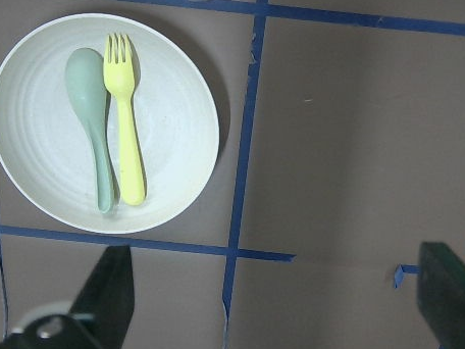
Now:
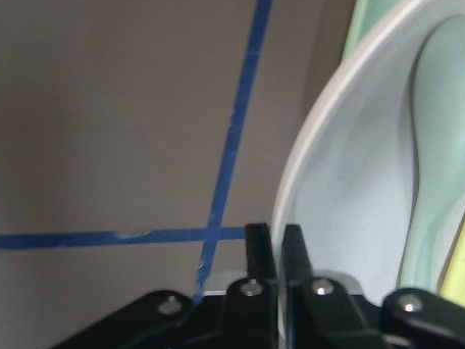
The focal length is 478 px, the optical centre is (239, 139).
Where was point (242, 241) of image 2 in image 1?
[287, 20]
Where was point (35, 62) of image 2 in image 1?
out of view
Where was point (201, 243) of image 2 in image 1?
[252, 16]
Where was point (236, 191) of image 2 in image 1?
out of view
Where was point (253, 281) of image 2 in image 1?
on the gripper
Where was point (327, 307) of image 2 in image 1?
on the gripper
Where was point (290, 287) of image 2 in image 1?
on the gripper
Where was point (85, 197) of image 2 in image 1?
out of view
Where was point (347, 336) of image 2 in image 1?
on the gripper
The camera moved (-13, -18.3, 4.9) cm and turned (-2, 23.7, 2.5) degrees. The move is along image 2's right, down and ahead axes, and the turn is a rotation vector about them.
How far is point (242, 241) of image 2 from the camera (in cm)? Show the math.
In image 1: (287, 20)
Lens distortion: small
Corrected for the turn = (287, 20) rotated by (2, -23.7, -2.5) degrees = (77, -2)
Parallax in y = -2 - 241 = -243 px
Pixels from centre = -2 - 139 = -141 px
Depth = (focal length * move down - pixels from centre * move ahead) / parallax = (478 * (-18.3) - (-141) * 4.9) / (-243) = (-8747.4 - (-690.9)) / (-243) = -8056.5 / (-243) = 33.2 cm
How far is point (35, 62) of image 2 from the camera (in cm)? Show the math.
In image 1: out of view, so can't triangulate
Depth ≈ 24.0 cm
